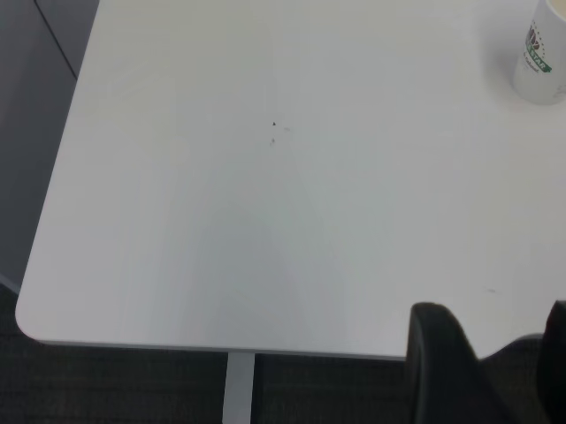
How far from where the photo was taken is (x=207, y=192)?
0.526m

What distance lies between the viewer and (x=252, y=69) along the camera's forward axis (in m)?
0.593

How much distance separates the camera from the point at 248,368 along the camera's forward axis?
1.255m

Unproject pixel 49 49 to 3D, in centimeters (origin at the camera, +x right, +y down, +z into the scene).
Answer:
(-44.6, -31.6, 101.7)

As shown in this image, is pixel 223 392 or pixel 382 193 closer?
pixel 382 193

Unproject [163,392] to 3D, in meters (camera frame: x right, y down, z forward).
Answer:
(-0.290, 0.403, 1.258)

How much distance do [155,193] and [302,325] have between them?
193mm

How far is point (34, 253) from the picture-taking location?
19.76 inches

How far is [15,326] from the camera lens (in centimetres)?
133.3

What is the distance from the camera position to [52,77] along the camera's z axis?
1.032 m

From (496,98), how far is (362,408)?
0.863m

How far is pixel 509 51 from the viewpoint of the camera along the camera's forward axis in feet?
1.957

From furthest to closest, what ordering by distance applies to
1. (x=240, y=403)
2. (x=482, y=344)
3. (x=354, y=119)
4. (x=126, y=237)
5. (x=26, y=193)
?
(x=240, y=403) → (x=26, y=193) → (x=354, y=119) → (x=126, y=237) → (x=482, y=344)

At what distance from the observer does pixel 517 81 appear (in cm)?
56.2

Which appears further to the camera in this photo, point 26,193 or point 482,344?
point 26,193

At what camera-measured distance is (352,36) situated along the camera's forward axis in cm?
61.1

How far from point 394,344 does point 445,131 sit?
228mm

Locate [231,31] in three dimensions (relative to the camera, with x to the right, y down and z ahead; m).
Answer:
(-0.066, -0.213, 0.619)

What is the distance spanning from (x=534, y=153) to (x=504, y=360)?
0.852m

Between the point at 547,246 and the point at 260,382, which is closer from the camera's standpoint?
the point at 547,246

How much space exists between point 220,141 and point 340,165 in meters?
0.124

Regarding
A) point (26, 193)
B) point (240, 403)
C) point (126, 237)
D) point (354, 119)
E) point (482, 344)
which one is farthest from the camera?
point (240, 403)

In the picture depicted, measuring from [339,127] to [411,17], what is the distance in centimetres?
17.5
